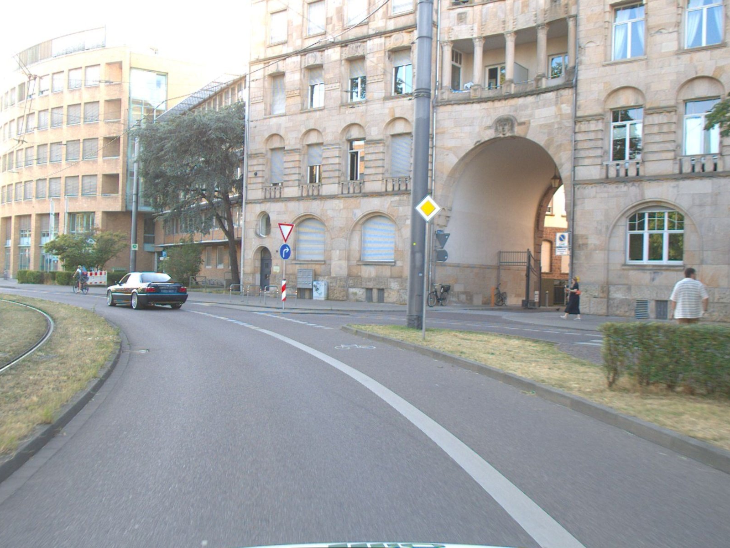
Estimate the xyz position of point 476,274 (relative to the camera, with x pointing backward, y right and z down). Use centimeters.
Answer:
(-4023, 606, 4)

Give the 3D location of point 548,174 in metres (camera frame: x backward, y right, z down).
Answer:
(-44.03, 10.87, -5.61)

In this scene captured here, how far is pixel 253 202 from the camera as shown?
44.3m

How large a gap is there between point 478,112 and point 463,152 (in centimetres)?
196

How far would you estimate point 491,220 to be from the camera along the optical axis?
136 feet

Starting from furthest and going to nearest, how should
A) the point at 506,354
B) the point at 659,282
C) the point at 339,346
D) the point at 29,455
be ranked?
the point at 659,282, the point at 339,346, the point at 506,354, the point at 29,455

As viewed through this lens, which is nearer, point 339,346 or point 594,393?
point 594,393

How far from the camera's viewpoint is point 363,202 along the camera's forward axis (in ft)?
129

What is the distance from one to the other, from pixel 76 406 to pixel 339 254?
32.3 m

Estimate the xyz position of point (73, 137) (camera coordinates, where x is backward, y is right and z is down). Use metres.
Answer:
(-74.92, -29.97, -13.33)

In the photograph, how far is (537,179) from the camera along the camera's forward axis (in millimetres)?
43879

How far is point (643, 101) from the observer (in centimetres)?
3091

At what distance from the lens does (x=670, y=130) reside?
29.9 meters

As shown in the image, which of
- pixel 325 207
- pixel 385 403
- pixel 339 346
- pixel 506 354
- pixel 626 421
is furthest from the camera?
pixel 325 207

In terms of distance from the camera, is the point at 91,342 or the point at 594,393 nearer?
the point at 594,393

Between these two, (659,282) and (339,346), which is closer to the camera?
(339,346)

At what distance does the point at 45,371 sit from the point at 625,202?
84.5 feet

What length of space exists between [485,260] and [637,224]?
1105 centimetres

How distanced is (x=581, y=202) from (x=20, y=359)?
25470mm

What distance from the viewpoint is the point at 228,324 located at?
2142 centimetres

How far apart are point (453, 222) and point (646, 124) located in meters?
10.9

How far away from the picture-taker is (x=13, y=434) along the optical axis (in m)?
6.25

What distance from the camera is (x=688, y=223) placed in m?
29.6
